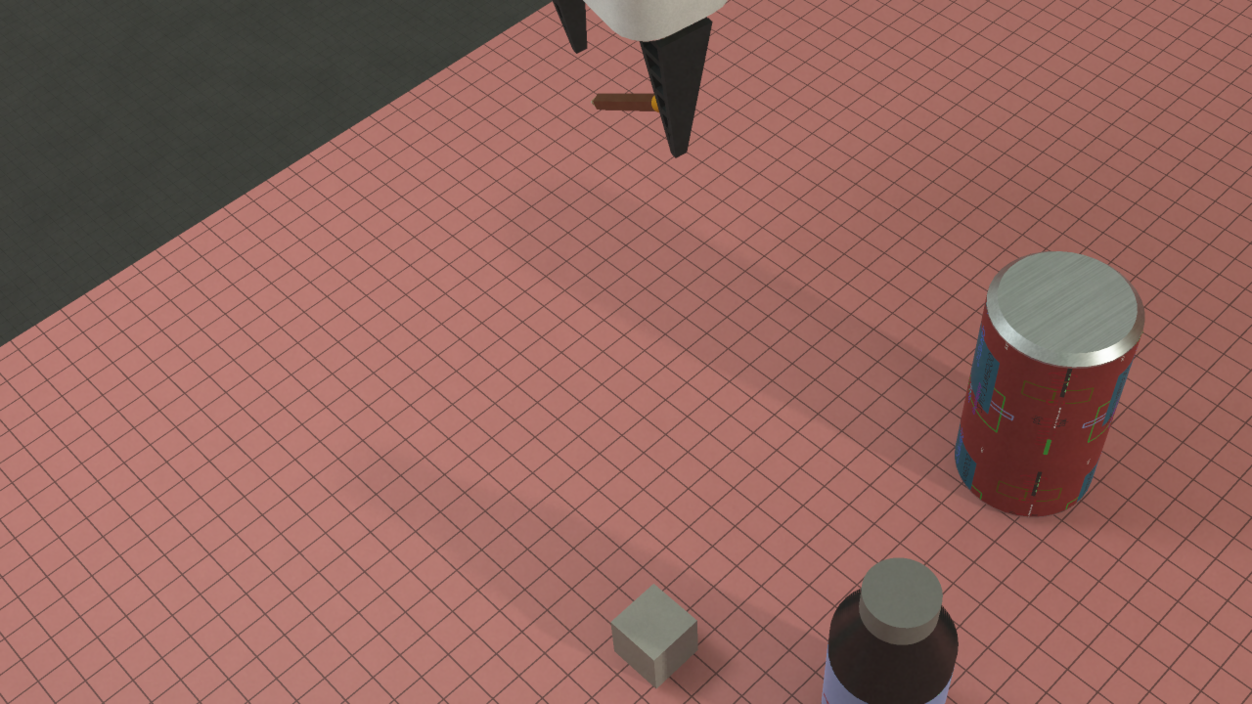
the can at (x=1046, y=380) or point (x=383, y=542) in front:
the can at (x=1046, y=380)
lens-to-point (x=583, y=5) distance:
26 inches
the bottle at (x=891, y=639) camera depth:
21 inches
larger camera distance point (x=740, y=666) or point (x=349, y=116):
point (x=349, y=116)
